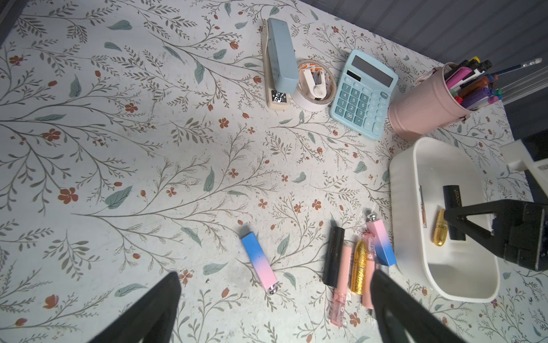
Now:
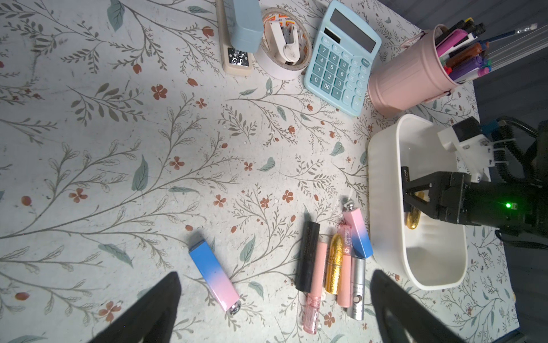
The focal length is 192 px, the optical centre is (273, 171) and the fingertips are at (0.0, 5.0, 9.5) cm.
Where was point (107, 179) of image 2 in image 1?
[189, 182]
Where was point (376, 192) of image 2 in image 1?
[398, 206]
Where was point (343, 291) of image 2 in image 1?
[367, 293]
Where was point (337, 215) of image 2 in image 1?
[361, 224]
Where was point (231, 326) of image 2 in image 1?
[269, 307]
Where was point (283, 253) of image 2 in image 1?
[312, 252]
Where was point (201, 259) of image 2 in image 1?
[249, 246]
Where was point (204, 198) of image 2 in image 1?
[251, 200]
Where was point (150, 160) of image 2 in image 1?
[216, 170]
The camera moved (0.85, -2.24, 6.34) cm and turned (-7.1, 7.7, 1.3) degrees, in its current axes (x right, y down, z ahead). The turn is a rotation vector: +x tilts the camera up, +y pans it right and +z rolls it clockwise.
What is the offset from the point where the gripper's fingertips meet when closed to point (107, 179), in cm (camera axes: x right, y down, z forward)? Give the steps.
Same point in image 1: (189, 182)
Lens distortion: small
Corrected for the turn = (189, 182) rotated by (7.1, -7.7, -1.3) degrees = (156, 160)
Shift in x = 156 - 107 = 49 px
Pixels from centre = 156 - 273 = -117 px
Depth = (focal length * move right - pixels from centre * move ahead) / shift = (192 * 0.85 - (-117) * 6.34) / 49 = (163.2 - (-741.78)) / 49 = 904.98 / 49 = 18.5 cm
Right of the camera = (x - centre x) * depth / focal length = (107 - 273) * 18.5 / 192 = -16.0 cm
Down from the camera = (y - centre y) * depth / focal length = (179 - 171) * 18.5 / 192 = 0.8 cm
From the fingertips = (right, down, depth) - fingertips = (-16.0, 0.8, 18.5) - (0.0, 5.0, 9.5) = (-16.0, -4.2, 9.0) cm
Is that point where the fingertips would close? no
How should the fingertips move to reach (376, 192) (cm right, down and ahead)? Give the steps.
Same point in image 1: (398, 206)
Lens distortion: small, but non-square pixels can throw off triangulation
Depth by eye: about 30.6 cm
Right of the camera: about 16.5 cm
Down from the camera: about 3.1 cm
From the fingertips = (right, down, depth) - fingertips = (16.5, 3.1, 30.6) - (0.0, 5.0, 9.5) = (16.5, -1.9, 21.1) cm
Is that point where the fingertips would close? no
